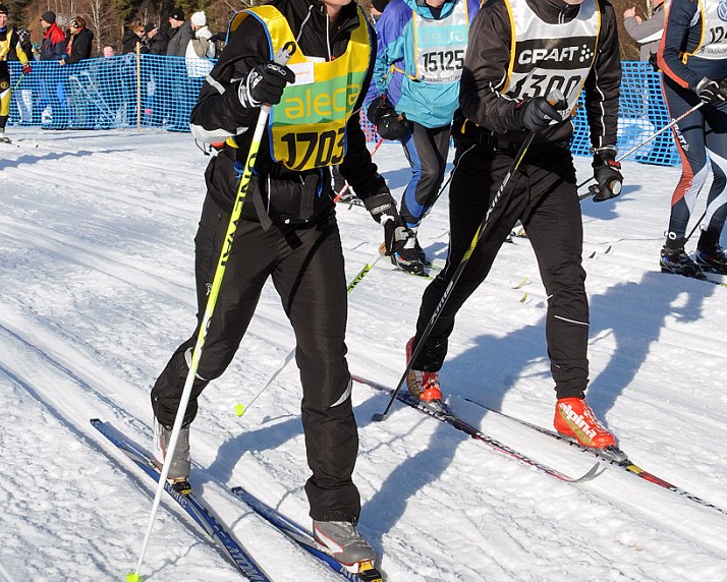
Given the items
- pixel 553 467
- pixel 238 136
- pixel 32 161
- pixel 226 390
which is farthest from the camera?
pixel 32 161

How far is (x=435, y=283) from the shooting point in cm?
479

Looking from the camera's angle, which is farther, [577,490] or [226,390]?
[226,390]

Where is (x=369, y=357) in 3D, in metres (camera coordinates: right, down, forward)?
(0.03, 0.35, 5.70)

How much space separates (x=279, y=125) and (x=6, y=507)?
1692 millimetres

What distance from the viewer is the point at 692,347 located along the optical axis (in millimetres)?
5848

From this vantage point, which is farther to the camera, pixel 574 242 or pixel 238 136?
pixel 574 242

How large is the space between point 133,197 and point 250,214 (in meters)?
7.63

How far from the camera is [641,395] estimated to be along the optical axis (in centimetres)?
511

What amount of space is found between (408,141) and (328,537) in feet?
14.4

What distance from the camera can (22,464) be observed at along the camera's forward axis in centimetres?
420

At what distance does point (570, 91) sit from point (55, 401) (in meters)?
2.68

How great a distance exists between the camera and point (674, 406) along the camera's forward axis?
495 centimetres

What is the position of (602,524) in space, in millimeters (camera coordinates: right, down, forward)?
(832, 814, 3717)

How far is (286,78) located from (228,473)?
177 centimetres

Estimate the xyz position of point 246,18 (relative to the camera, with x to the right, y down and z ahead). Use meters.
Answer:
(-0.35, -0.83, 3.25)

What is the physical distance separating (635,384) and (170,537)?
263 cm

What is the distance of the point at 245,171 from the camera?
3.25 m

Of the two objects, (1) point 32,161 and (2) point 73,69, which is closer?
(1) point 32,161

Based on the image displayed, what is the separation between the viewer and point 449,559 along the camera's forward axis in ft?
11.5

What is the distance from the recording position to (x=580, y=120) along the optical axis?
14.0 meters

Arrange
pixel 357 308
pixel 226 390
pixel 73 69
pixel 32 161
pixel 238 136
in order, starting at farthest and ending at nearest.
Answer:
pixel 73 69, pixel 32 161, pixel 357 308, pixel 226 390, pixel 238 136

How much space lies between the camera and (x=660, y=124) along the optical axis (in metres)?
13.1
